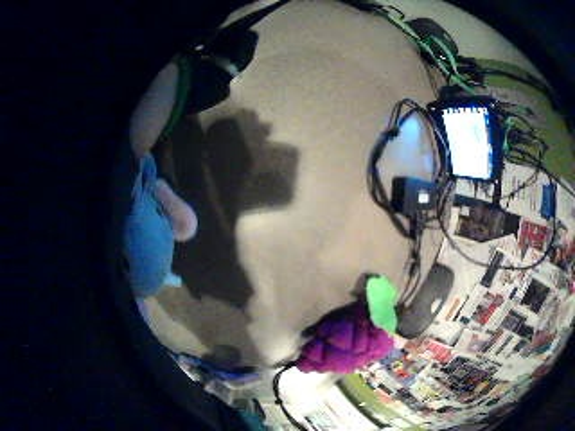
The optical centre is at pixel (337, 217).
Measured from the camera, the closer of the point at (286,248) and the point at (396,264) is the point at (286,248).
The point at (426,196) lies at a distance from the point at (320,216) of about 0.139 metres.
A straight line from the point at (309,316) to the point at (286,248) would be 0.083 metres long.
